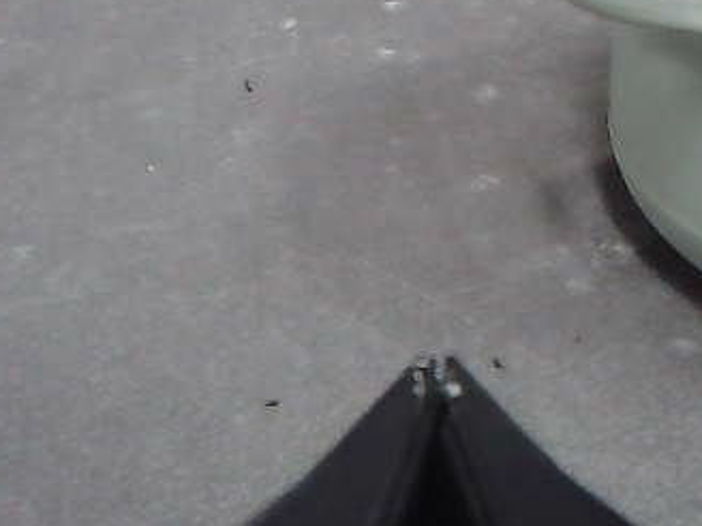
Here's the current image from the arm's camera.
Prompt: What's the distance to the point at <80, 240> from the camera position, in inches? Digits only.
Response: 16

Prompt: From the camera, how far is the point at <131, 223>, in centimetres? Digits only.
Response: 41

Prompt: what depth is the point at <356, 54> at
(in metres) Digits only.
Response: 0.53

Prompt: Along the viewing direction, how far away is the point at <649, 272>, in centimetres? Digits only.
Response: 34

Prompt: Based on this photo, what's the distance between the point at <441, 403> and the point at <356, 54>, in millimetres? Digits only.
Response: 435

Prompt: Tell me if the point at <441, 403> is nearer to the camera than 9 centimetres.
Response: no

